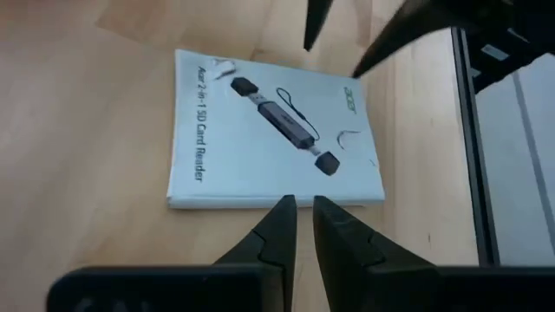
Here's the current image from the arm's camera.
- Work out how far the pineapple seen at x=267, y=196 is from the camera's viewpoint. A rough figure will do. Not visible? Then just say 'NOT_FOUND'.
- NOT_FOUND
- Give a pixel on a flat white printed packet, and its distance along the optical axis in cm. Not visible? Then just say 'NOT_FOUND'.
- x=272, y=134, 15 cm
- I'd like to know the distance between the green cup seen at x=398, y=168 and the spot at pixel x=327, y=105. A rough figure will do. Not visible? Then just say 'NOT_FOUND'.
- NOT_FOUND
